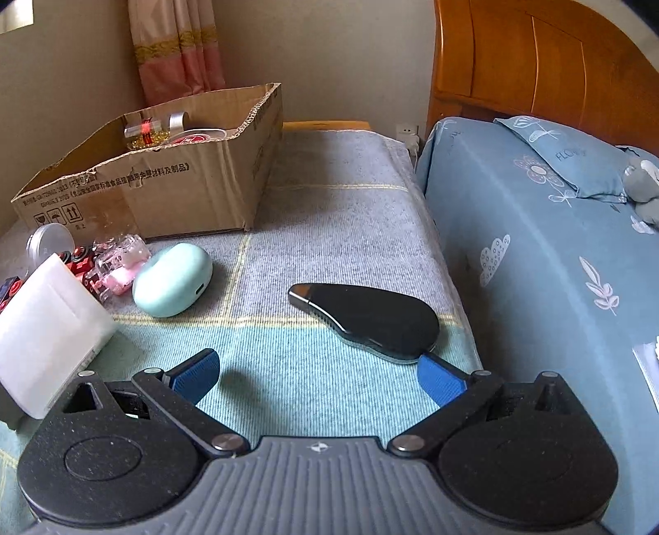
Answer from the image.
In this image, the depth of the surface at 136,110 is roughly 67.4 centimeters.
The photo places the surface at 217,143 at a depth of 17.1 centimeters.
The surface at 512,364 is at a depth of 43.8 centimeters.
